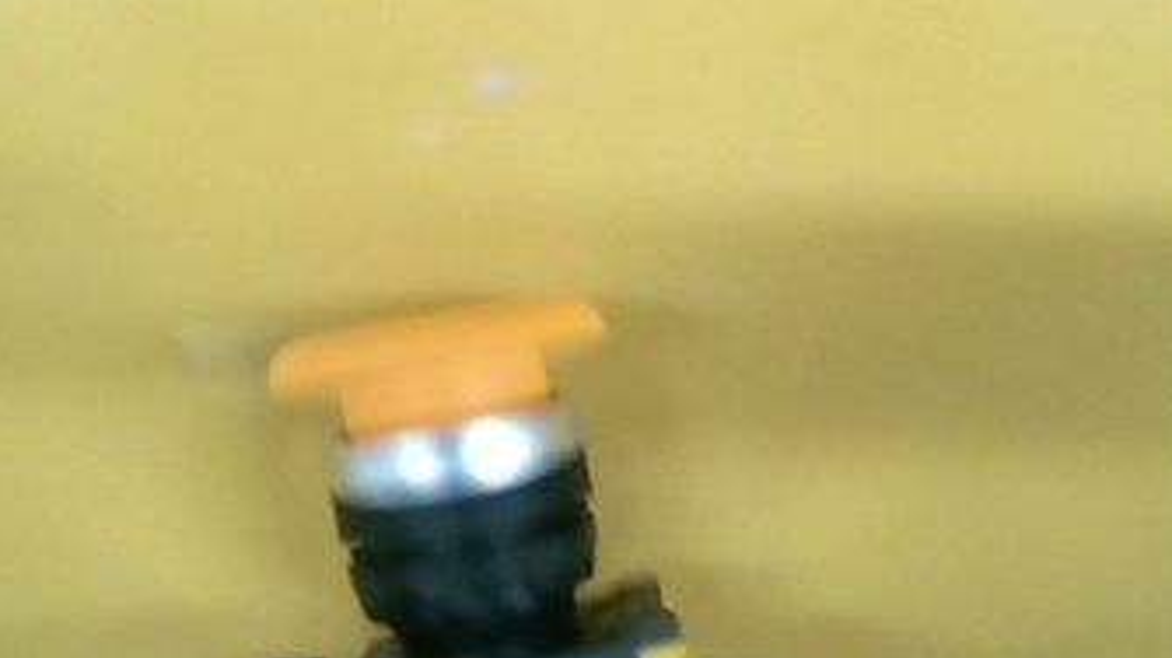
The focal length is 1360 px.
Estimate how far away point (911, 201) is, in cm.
17.6
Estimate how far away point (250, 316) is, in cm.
17.4
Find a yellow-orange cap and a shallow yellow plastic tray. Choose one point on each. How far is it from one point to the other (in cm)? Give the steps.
Yellow-orange cap: at (456, 362), depth: about 15.8 cm
Shallow yellow plastic tray: at (1086, 47), depth: about 17.4 cm
Gap in the image plane: about 8.8 cm
Depth gap = 17.4 - 15.8 = 1.6 cm
Total distance = sqrt(gap in the image plane^2 + depth gap^2) = sqrt(8.8^2 + 1.6^2) = 8.9 cm
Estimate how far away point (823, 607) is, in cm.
18.5
